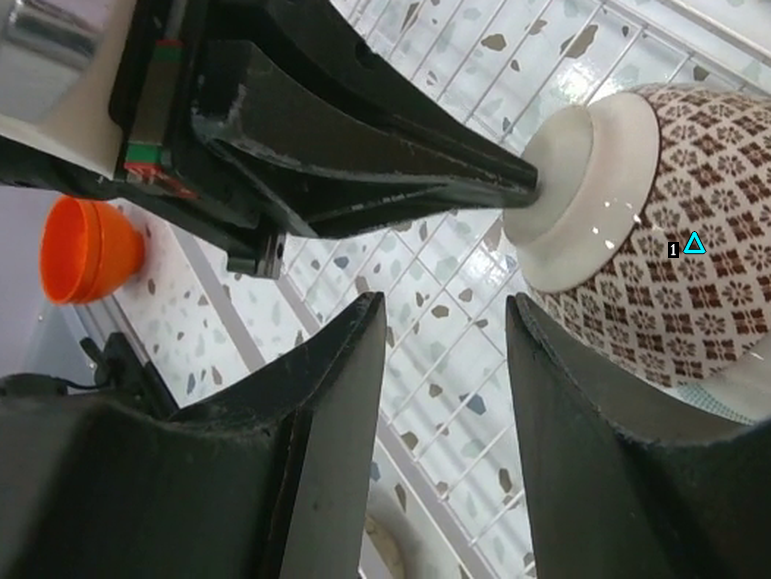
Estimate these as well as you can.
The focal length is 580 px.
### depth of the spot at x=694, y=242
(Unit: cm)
16.6 cm.

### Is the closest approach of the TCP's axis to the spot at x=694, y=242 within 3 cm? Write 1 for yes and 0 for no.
0

